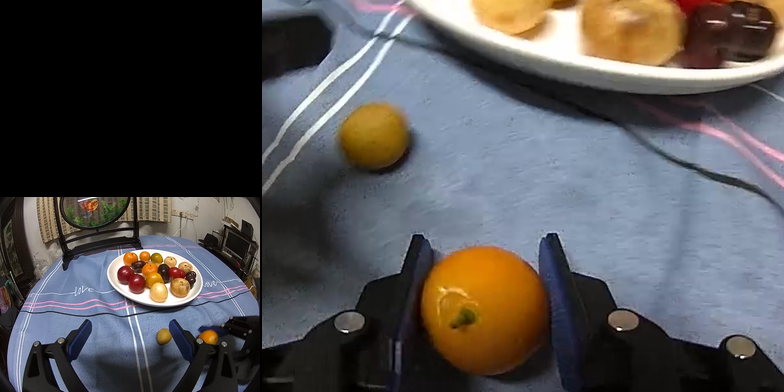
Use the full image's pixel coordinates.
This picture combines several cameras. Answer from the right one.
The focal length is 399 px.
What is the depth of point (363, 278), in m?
0.125
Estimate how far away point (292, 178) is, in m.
0.151
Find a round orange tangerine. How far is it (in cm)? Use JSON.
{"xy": [485, 309], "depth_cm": 8.5}
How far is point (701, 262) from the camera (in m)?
0.116
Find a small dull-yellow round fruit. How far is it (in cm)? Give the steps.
Position in the image: (374, 136)
Edges: (344, 155), (407, 118)
Apparent span = sqrt((407 - 344)**2 + (155 - 118)**2) = 73 px
Physical span ~ 2.8 cm
Distance = focal length * physical span / apparent span = 399 * 2.8 / 73 = 15.3 cm
